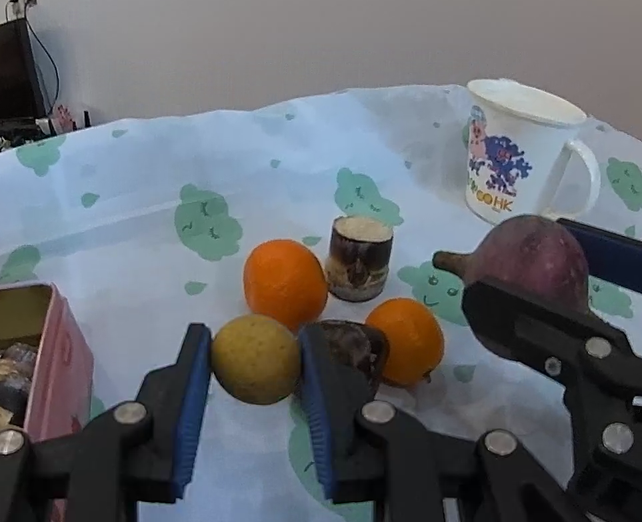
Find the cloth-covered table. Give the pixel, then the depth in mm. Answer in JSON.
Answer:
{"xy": [147, 191], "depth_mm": 272}

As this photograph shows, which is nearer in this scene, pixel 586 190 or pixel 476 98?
pixel 476 98

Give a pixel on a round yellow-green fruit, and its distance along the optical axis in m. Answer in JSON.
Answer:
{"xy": [257, 359], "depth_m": 0.105}

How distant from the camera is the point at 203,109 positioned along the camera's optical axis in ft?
4.23

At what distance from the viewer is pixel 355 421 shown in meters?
0.08

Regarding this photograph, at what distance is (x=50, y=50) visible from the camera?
3.981ft

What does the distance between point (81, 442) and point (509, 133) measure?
0.28 m

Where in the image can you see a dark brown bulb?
(351, 354)

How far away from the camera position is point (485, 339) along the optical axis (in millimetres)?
119

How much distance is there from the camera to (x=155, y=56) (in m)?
1.20

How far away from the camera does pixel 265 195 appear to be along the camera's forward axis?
298mm

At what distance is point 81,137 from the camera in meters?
0.26

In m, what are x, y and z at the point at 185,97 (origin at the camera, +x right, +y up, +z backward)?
(-0.461, 0.570, -1.274)

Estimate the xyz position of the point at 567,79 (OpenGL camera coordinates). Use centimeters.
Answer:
(79.0, 53.2, -100.6)

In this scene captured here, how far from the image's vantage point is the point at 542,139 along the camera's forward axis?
240 millimetres

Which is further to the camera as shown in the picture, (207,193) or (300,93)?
(300,93)

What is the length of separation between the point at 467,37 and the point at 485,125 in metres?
0.98

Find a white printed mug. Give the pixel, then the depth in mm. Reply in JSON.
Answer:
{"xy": [514, 171], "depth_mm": 264}

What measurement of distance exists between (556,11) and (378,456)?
52.10 inches

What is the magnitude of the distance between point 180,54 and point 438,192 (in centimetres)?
120.0

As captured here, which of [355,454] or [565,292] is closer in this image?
[355,454]
